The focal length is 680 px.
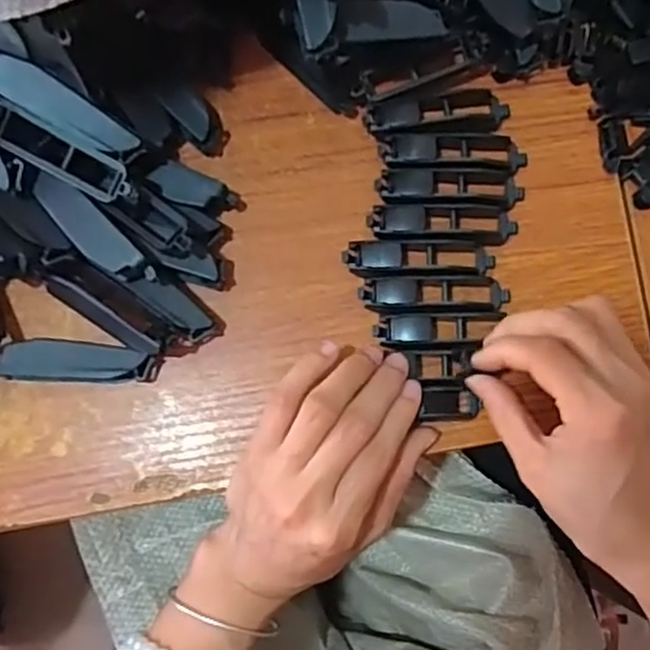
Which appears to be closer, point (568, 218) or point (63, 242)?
point (63, 242)

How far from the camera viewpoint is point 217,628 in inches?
12.84

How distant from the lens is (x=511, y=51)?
35.5 cm

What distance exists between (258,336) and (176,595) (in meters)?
0.14

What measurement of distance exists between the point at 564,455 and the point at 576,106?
0.20 meters

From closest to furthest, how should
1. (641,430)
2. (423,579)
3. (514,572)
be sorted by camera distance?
(641,430) → (514,572) → (423,579)

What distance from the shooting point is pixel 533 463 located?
11.27 inches

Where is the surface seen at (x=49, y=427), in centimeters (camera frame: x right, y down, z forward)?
(-13.3, 5.2, 34.6)

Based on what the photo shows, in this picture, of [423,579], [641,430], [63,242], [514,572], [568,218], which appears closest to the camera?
[641,430]

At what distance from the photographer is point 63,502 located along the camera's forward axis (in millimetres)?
339

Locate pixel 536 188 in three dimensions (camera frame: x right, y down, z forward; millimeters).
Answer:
(115, -73, 362)

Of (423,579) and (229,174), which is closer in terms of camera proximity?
(229,174)

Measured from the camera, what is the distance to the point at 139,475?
1.113 ft

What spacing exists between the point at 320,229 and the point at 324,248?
0.01m

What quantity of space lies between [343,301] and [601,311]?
0.13 m

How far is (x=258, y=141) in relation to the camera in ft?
1.21

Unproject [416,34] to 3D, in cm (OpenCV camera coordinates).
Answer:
(4.5, -13.6, 33.0)

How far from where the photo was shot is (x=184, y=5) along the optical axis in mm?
330

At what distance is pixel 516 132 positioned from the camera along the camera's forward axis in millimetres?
365

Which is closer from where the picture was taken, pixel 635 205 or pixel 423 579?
pixel 635 205

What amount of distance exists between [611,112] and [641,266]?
84 millimetres

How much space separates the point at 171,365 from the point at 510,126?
0.22 m

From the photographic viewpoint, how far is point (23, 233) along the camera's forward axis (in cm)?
32.4
